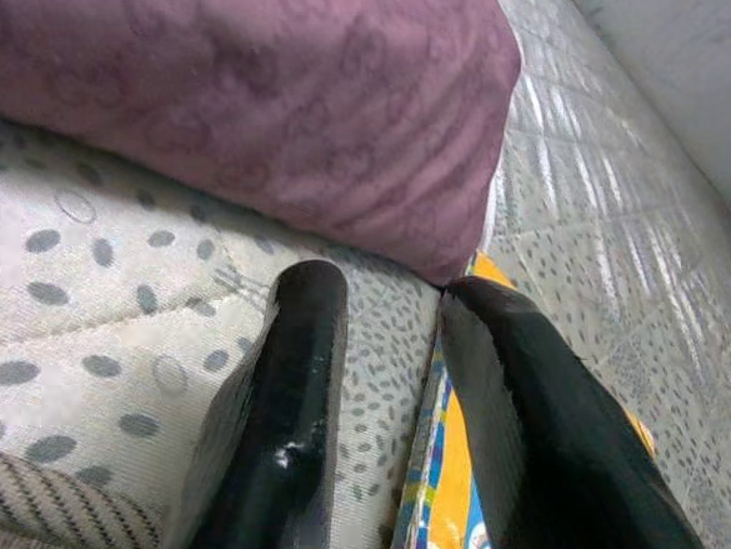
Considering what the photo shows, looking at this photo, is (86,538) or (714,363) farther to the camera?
(714,363)

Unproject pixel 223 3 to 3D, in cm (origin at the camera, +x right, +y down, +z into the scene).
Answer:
(-3.2, -6.0, 11.0)

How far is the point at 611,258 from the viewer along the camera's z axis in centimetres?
39.0

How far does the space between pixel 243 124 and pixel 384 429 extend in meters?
0.10

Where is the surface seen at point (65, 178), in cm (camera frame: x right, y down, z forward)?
(-7.7, -2.5, 12.8)

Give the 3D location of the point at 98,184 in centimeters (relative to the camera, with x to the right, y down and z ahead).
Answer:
(-7.2, -2.4, 13.4)

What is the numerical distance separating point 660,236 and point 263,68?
53.7 cm

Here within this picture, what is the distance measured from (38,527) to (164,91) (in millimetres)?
93

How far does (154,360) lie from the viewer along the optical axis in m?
0.12

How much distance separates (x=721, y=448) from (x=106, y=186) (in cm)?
41.8

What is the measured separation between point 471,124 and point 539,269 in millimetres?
127

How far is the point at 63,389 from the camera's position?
0.11 meters

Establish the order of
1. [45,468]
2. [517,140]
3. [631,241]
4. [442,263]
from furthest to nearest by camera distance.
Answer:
[631,241] > [517,140] > [442,263] > [45,468]

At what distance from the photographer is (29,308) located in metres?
0.11

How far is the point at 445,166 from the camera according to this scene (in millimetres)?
188

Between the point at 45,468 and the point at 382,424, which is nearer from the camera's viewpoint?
the point at 45,468

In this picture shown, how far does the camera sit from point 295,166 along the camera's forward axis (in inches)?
5.98

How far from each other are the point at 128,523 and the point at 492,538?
74 mm

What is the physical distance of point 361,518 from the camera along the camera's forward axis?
14.6 centimetres

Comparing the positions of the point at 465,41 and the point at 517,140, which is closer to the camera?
the point at 465,41

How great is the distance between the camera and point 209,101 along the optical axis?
0.406ft

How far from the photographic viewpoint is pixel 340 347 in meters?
0.08

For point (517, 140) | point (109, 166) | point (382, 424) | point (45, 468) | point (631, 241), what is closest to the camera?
point (45, 468)
